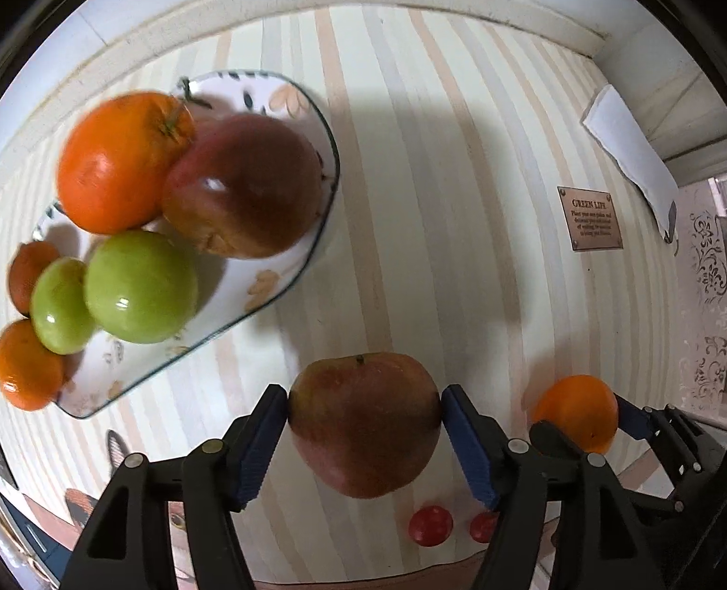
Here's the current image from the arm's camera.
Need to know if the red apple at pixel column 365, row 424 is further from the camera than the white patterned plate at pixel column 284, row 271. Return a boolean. False
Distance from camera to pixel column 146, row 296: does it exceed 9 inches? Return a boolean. False
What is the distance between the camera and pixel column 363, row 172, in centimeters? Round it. Approx. 16 centimeters
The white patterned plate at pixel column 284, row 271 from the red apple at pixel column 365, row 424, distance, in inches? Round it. Approx. 3 inches
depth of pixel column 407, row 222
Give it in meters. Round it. Approx. 0.16 meters
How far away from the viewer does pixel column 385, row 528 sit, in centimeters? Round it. Approx. 15 centimeters
